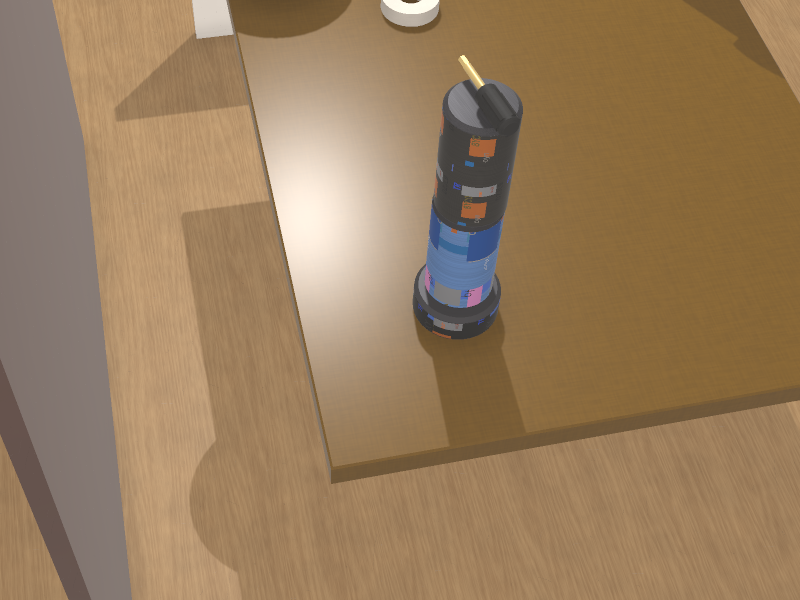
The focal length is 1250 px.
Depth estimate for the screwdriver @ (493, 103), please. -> 99 centimeters
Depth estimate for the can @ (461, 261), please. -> 113 centimeters
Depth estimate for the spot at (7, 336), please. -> 92 centimeters
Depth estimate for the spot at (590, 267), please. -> 128 centimeters
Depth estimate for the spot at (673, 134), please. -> 140 centimeters
